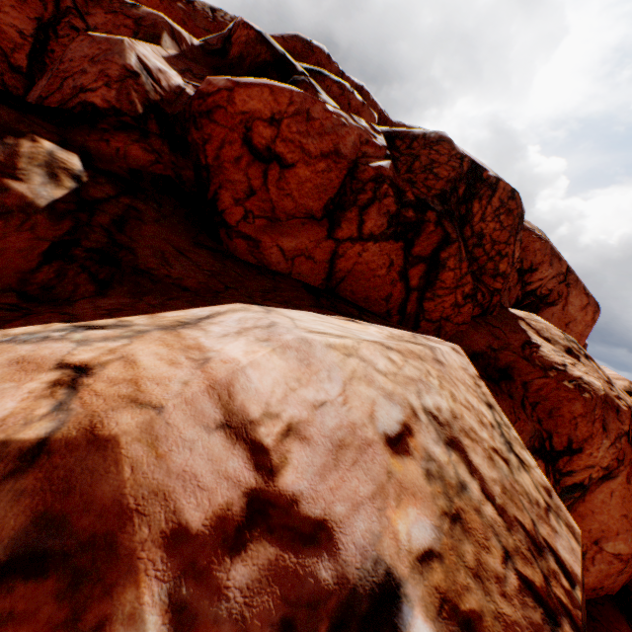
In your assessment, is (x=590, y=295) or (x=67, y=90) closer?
(x=67, y=90)

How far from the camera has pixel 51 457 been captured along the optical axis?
2.22 metres

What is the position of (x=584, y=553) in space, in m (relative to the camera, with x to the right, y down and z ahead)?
(13.16, 11.66, 15.52)

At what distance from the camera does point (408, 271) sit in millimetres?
11789

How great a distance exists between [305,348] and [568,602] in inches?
152

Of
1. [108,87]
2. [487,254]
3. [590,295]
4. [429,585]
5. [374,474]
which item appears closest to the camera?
[429,585]

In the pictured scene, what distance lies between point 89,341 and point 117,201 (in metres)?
6.68

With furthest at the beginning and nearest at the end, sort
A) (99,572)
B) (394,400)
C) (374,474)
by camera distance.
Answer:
1. (394,400)
2. (374,474)
3. (99,572)

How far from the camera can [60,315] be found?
15.4 ft

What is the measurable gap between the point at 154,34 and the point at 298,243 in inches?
519

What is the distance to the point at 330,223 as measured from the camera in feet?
35.0

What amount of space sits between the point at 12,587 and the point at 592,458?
56.1 ft

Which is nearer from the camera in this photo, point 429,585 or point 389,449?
point 429,585

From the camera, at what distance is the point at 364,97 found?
82.3 ft

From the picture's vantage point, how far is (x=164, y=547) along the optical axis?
2066mm

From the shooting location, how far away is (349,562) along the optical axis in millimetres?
2553

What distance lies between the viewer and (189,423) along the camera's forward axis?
2686 mm

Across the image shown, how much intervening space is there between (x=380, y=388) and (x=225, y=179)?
890 centimetres

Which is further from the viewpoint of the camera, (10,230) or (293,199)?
(293,199)

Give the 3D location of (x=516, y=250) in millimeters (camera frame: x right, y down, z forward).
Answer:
(9425, -3080, 14820)

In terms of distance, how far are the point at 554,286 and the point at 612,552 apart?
1807cm

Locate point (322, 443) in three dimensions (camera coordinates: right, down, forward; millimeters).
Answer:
(66, 1319, 3260)

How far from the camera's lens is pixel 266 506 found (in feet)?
8.54
